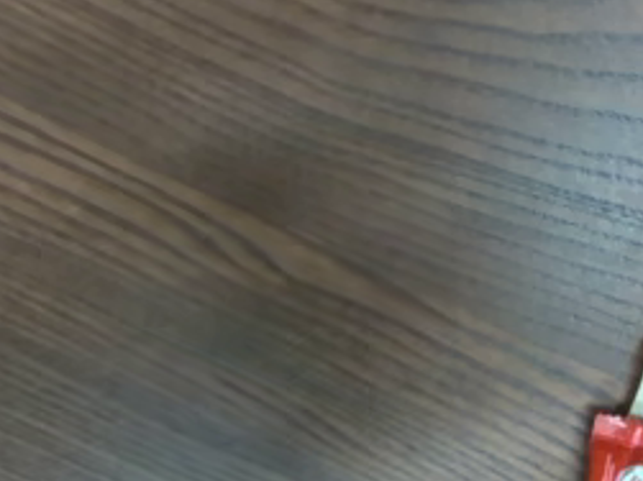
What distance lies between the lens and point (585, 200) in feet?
0.884

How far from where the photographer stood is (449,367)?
0.922 ft

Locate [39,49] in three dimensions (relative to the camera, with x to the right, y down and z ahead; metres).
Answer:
(-0.088, -0.060, 0.288)

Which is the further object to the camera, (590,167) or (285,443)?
(285,443)

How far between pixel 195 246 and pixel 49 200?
0.163ft

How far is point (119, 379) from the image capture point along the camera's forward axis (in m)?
0.296

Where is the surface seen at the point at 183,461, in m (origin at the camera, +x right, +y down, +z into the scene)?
(-0.047, 0.078, 0.296)

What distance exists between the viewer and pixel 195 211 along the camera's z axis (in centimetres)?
28.7

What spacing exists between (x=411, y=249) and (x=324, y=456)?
0.259 ft

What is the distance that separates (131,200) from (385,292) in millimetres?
89

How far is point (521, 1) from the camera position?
266mm

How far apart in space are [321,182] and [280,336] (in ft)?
0.177

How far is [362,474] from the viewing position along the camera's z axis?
0.289m

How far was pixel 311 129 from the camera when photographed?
27.9 cm

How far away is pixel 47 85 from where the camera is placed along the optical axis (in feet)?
0.947

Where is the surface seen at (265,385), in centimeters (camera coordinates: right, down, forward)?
(-1.8, 5.0, 29.0)

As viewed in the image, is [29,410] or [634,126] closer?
[634,126]

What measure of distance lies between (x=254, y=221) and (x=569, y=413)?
12.6cm

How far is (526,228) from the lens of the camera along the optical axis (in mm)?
273

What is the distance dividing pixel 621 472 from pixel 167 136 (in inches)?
7.29
